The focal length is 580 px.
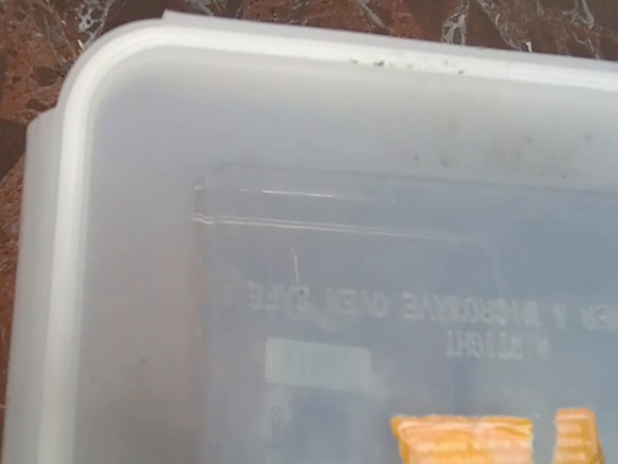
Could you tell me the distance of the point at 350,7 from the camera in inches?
11.00

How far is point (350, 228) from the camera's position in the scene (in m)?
0.124

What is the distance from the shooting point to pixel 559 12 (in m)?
0.395

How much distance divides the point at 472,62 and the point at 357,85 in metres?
0.029

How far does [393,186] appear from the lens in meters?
0.126

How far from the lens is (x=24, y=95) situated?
168 millimetres

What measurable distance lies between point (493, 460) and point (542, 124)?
0.065 m

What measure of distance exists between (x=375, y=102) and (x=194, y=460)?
0.239ft

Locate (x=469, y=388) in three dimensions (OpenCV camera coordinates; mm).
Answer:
(28, 28, 127)

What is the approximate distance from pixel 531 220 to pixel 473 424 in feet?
0.134

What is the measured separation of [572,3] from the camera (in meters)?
0.406

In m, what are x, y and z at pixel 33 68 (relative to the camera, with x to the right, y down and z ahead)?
(-0.089, -0.051, 0.172)

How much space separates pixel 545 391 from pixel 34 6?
172 mm

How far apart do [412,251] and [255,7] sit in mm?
151

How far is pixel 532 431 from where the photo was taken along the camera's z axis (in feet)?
0.425

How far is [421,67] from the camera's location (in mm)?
127

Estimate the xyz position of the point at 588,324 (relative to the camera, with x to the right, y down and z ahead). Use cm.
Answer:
(5.2, 1.7, 14.0)

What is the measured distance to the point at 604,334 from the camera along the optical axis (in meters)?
0.141
